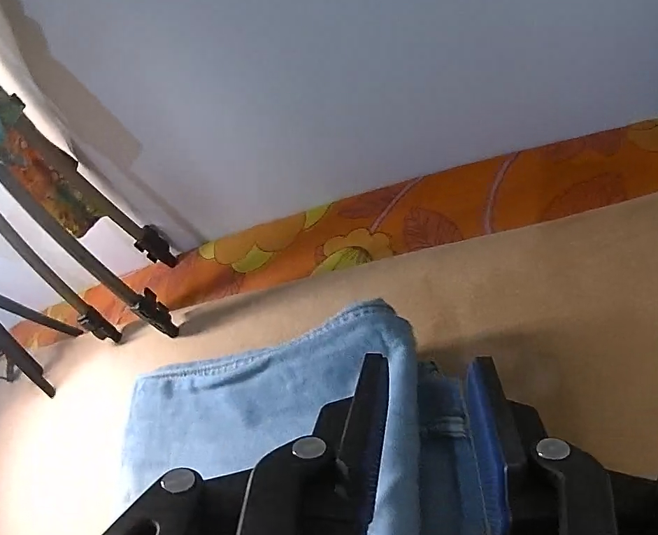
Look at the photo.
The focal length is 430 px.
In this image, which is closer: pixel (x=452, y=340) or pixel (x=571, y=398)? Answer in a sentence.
Of pixel (x=452, y=340) and pixel (x=571, y=398), the shallower in depth is pixel (x=571, y=398).
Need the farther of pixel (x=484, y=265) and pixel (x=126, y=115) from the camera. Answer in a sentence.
When pixel (x=484, y=265) and pixel (x=126, y=115) are compared by camera distance, the farther is pixel (x=126, y=115).
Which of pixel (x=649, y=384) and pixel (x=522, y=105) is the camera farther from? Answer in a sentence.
As for pixel (x=649, y=384) and pixel (x=522, y=105), the farther away is pixel (x=522, y=105).
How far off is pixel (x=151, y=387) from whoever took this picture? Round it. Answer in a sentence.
By my estimate, pixel (x=151, y=387) is 29 cm from the camera.
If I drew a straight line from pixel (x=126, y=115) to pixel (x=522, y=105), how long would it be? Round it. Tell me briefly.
Straight-line distance, pixel (x=126, y=115) to pixel (x=522, y=105): 32 cm.
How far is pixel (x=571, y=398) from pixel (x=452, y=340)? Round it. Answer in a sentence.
Pixel (x=452, y=340) lies at a distance from pixel (x=571, y=398) of about 8 cm.
